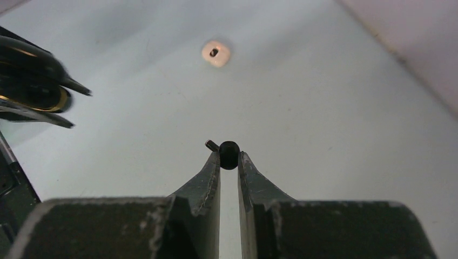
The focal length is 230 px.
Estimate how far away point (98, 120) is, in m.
0.434
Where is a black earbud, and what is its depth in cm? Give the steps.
Pixel: (229, 155)
Opposite edges: (221, 167), (223, 142)
Apparent size = √((223 − 221)² + (167 − 142)²) = 25 px
Real size ≈ 1.6 cm
Depth = focal length × real size ÷ apparent size = 230 × 1.6 ÷ 25 = 14.7 cm
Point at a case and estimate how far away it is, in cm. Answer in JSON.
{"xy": [38, 94], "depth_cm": 15.9}
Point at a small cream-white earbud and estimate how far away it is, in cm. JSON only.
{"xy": [216, 53], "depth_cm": 45.3}
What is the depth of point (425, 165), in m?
0.429
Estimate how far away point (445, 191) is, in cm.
41.9
